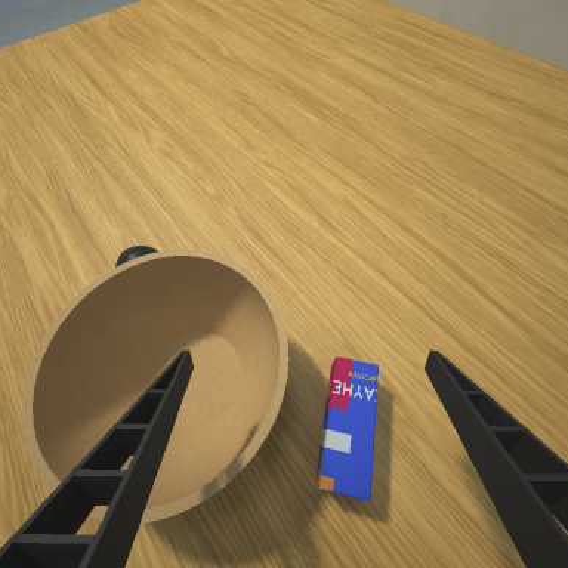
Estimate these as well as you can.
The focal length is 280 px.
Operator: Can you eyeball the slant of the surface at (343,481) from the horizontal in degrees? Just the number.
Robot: 0
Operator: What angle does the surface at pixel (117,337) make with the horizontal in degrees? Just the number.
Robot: 61
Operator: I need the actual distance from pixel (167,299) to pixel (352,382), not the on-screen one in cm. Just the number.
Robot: 15
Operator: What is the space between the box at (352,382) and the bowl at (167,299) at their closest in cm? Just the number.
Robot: 3
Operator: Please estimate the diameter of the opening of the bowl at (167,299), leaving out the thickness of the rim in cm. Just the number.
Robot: 13
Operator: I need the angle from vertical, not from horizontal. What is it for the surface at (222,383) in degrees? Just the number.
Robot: 90
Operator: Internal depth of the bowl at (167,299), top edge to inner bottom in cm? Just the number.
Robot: 7
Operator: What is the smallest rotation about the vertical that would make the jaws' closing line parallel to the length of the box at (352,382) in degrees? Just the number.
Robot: 78
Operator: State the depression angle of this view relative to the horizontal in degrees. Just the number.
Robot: 63
